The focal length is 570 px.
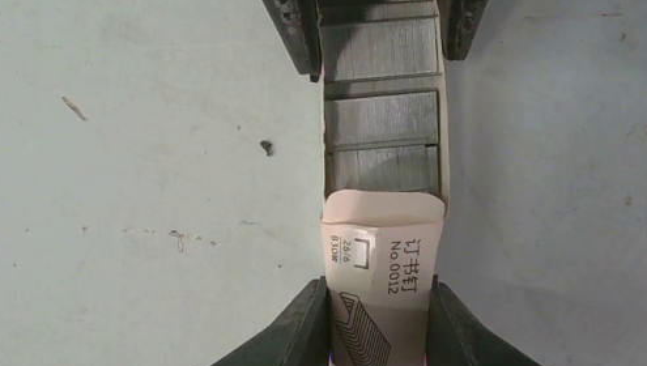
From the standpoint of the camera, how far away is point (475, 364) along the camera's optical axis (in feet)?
0.279

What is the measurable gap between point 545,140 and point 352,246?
0.058 meters

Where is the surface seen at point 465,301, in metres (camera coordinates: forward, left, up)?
(0.154, -0.040, -0.033)

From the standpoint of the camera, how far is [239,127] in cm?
14.2

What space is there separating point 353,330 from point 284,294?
0.030 m

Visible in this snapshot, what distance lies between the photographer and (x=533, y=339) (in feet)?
0.516

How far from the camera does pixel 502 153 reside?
0.142 metres

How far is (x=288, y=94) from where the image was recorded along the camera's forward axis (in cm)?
14.0

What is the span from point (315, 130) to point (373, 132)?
1.8 centimetres

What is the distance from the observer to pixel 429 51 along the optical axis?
12.8 cm

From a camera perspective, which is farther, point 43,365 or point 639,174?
point 43,365

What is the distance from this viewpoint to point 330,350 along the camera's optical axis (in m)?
0.139

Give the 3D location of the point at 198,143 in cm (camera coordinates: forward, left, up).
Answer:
(14.4, 3.0, 1.0)

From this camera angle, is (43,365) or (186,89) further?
(43,365)

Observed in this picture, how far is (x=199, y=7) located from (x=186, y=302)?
76 mm

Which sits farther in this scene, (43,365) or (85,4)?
(43,365)

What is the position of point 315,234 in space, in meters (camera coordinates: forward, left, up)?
(0.150, 0.002, -0.014)

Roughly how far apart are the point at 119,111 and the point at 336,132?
0.053 m

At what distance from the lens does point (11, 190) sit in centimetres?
14.9

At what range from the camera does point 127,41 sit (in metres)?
0.137

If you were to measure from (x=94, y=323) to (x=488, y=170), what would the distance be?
0.114m
